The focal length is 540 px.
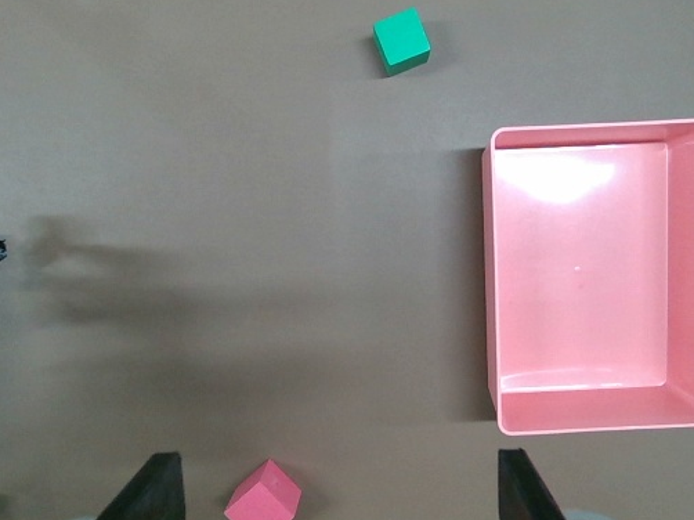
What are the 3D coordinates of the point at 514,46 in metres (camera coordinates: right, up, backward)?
(0.196, 0.249, -0.614)

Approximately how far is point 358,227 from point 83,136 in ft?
1.15

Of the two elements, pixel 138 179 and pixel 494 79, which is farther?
pixel 138 179

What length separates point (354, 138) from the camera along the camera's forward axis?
0.64 m

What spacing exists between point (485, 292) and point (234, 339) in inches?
12.39

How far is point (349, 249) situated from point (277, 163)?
5.27 inches

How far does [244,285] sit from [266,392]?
0.449 feet

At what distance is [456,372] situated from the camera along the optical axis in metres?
0.66

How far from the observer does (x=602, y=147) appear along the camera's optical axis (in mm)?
615

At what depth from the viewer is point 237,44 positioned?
0.64 metres

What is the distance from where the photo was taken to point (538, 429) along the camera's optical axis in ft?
1.84

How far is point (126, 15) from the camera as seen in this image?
0.64 m

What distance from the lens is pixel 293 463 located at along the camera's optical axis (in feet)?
2.24

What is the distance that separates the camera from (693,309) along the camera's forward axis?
58.3 centimetres

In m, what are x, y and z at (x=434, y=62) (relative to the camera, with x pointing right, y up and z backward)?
(0.103, 0.231, -0.623)

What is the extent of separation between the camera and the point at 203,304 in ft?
2.20

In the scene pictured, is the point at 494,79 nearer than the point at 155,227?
Yes

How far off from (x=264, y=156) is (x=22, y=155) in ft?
0.97

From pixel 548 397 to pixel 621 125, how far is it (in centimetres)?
32.4

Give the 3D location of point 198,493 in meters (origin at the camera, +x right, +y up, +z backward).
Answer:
(-0.191, -0.300, -0.695)
